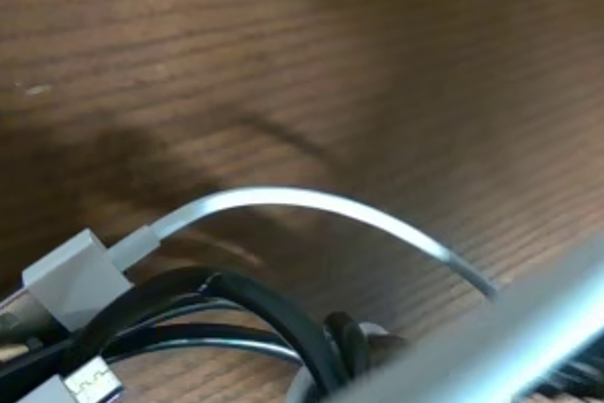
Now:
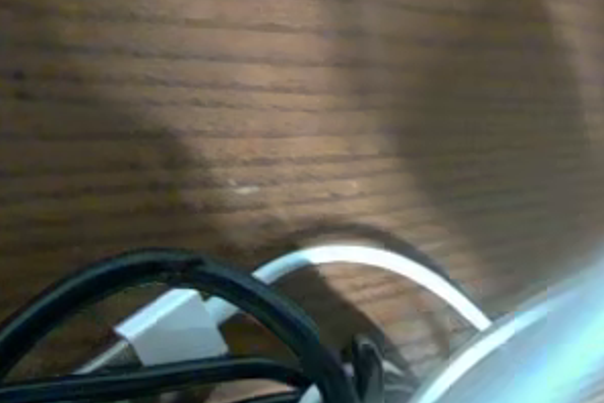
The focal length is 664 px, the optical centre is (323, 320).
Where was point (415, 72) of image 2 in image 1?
out of view
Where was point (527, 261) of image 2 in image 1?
[396, 120]
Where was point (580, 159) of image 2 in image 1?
[432, 8]
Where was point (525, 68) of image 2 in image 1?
out of view
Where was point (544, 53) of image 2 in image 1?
out of view
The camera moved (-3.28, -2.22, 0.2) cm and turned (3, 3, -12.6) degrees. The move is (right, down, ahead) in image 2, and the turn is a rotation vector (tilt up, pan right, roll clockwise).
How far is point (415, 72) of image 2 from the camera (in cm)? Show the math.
Match in image 1: out of view, so can't triangulate
Depth ≈ 13.0 cm
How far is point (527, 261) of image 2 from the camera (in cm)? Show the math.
Match in image 1: (396, 120)
Lens distortion: small
With the camera's turn undone = (396, 120) rotated by (-3, -3, 12.6) degrees = (398, 175)
Parallax in x = 398 - 527 = -129 px
Pixels from centre = 398 - 323 = 75 px
Depth = (focal length × move right - pixels from centre × move ahead) / parallax = (664 × (-3.28) - 75 × 0.2) / (-129) = (-2177.92 - 15) / (-129) = -2192.92 / (-129) = 17.0 cm
